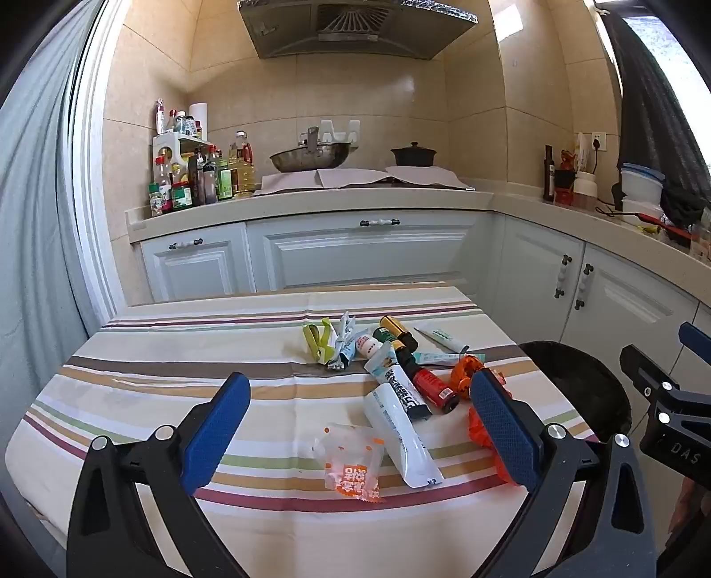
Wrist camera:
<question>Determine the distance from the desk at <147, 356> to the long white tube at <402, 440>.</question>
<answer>15.2 inches</answer>
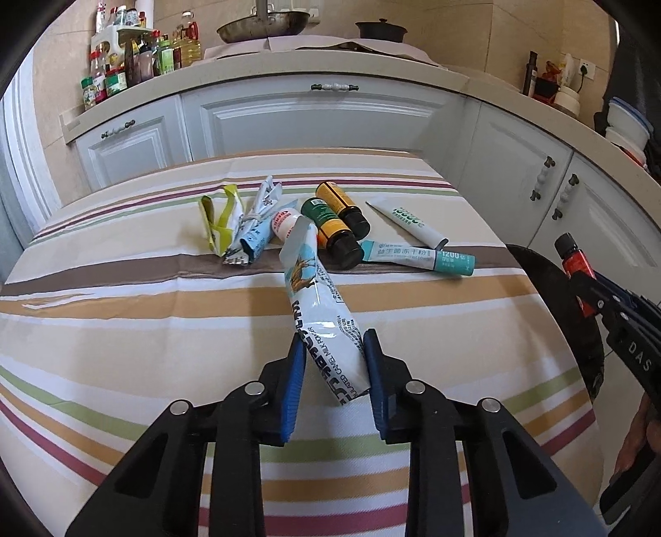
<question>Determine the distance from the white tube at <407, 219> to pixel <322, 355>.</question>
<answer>6.1 inches</answer>
